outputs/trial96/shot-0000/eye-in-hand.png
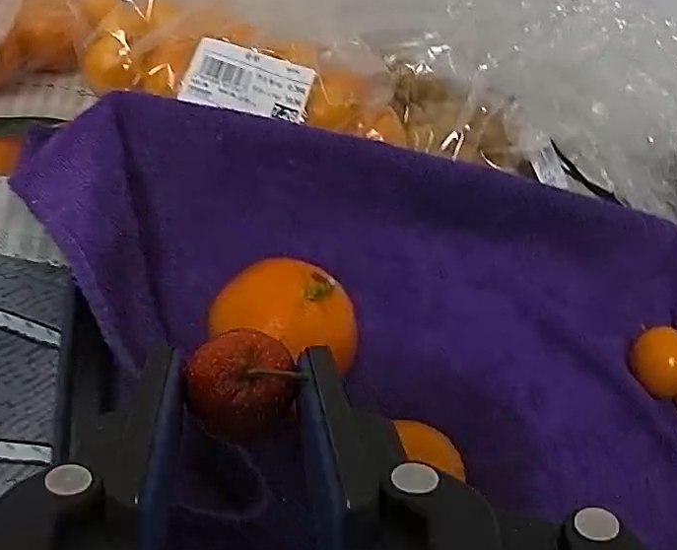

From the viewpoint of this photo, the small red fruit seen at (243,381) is 111 mm away.
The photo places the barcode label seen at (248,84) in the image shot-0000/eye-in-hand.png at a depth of 269 mm.
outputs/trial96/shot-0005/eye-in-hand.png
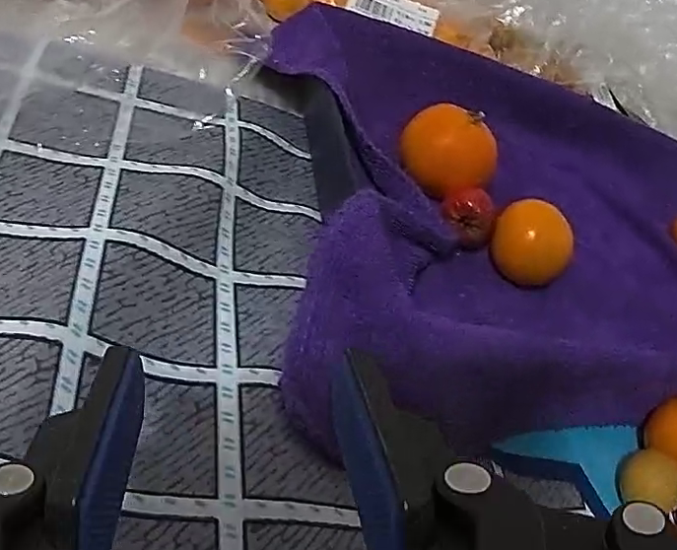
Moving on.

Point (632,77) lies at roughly 422 mm from the camera.
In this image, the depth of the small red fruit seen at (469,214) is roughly 234 mm.
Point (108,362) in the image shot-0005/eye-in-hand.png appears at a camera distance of 103 mm.
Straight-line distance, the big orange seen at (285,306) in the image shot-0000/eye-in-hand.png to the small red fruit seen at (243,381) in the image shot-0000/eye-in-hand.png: 50 mm.
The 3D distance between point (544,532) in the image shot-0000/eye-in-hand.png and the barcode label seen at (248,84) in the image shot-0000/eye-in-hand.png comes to 240 mm.
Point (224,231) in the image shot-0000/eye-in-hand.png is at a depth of 214 mm.
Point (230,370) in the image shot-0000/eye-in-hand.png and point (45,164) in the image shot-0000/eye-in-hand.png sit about 114 mm from each other.
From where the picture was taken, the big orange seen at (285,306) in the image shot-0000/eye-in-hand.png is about 160 mm away.
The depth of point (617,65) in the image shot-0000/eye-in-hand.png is 376 mm.
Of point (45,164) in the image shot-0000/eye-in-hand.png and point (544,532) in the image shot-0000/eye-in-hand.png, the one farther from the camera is point (45,164) in the image shot-0000/eye-in-hand.png.
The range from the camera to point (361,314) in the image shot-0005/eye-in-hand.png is 158 mm.
